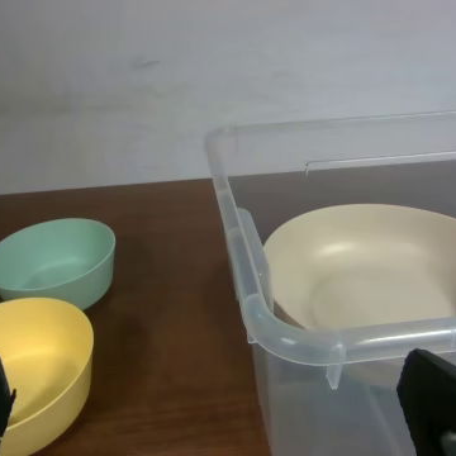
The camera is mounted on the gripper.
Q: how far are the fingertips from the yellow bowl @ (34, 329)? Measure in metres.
I estimate 0.263 metres.

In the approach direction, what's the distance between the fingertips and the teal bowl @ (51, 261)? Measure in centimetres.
Around 29.5 centimetres forward.

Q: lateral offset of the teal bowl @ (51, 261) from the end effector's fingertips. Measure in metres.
0.163 metres left to line up with the teal bowl @ (51, 261).

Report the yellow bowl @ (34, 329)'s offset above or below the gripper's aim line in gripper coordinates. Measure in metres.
The up/down offset of the yellow bowl @ (34, 329) from the tool axis, in the gripper frame, is 0.137 metres down.

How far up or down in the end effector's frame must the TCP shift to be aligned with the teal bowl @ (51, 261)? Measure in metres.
In the gripper's own frame, the vertical correction needed to align with the teal bowl @ (51, 261) is 0.145 metres down.

